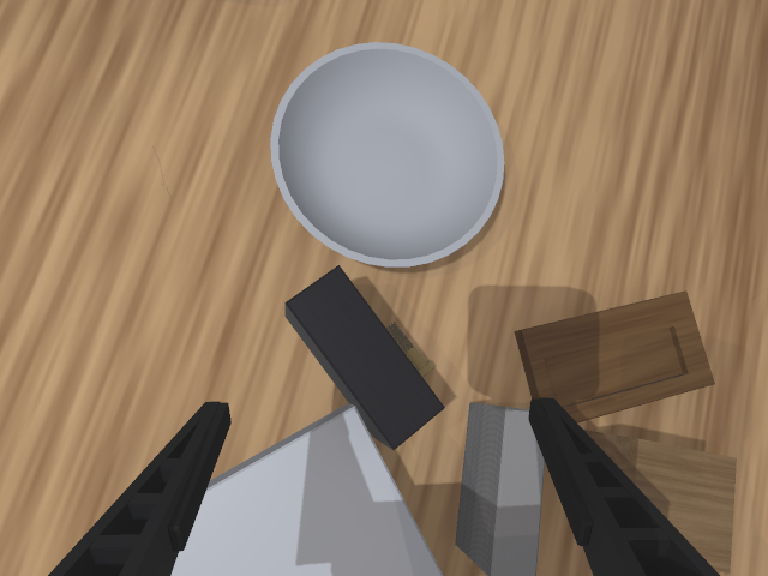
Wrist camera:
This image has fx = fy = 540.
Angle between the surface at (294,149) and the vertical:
41°
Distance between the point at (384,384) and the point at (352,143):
10.9cm
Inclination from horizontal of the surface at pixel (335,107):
37°
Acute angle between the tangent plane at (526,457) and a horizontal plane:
0°
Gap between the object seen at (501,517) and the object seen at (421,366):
2.2cm
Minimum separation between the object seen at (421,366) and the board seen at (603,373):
4.0cm
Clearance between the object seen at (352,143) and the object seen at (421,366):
2.5cm
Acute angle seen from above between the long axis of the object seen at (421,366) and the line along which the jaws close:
52°
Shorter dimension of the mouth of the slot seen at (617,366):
2.2cm
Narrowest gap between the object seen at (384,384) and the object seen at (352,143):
0.8cm
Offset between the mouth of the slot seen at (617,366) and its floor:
0.4cm
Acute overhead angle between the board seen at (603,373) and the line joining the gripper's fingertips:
13°
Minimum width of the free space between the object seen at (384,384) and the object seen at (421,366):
0.6cm
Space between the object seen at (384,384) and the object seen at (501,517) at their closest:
2.2cm
